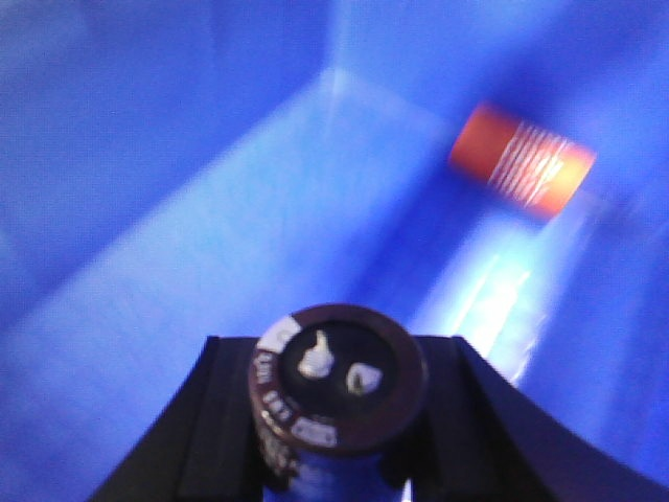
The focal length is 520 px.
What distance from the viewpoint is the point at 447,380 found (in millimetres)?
98

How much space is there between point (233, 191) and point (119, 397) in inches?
5.36

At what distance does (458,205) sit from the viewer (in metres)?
0.345

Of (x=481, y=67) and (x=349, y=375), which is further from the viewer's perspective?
(x=481, y=67)

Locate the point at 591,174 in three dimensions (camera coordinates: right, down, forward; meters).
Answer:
(0.172, -0.040, 0.349)

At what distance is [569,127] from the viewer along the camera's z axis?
1.103 feet

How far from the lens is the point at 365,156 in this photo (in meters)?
0.363

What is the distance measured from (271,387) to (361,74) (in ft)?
1.125

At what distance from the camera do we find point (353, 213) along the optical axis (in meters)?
0.332

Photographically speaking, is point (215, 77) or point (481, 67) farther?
point (481, 67)

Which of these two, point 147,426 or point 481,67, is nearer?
point 147,426

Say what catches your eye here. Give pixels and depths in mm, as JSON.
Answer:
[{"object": "orange cylinder", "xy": [523, 161], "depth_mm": 340}, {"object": "capacitor", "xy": [337, 382], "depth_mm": 83}]

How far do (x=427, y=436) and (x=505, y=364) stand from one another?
221 millimetres

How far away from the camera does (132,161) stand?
0.873 ft

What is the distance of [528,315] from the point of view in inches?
11.83

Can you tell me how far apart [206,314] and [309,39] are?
0.188 m

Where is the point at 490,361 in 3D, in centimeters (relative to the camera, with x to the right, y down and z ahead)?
(8.9, 7.3, 29.6)

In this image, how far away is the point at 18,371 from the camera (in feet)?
0.822
